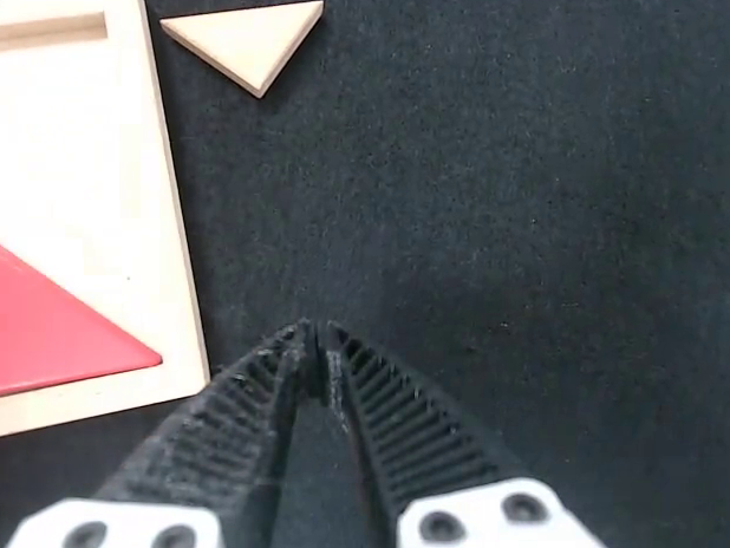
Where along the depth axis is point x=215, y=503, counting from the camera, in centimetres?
8.2 centimeters
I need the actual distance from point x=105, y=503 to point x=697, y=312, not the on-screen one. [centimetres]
17.8 centimeters
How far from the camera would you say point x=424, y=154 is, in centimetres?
17.3 centimeters
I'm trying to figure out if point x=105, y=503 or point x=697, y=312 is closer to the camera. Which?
point x=105, y=503
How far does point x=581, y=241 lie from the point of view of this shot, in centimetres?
17.6 centimeters
